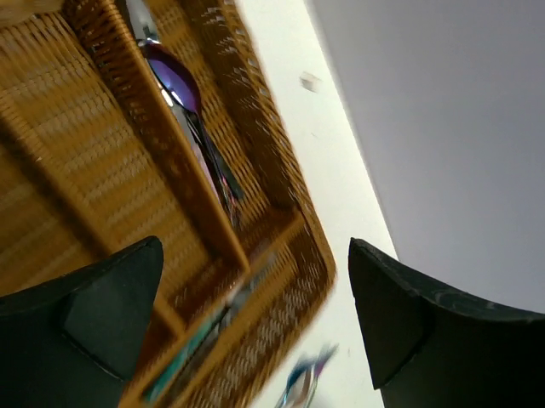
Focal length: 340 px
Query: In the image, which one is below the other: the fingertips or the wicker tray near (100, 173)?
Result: the fingertips
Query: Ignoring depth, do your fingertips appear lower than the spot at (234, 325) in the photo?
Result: no
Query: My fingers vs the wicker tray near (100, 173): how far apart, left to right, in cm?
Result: left: 13.1
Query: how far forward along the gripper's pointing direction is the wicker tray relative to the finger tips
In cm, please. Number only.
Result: 11.1
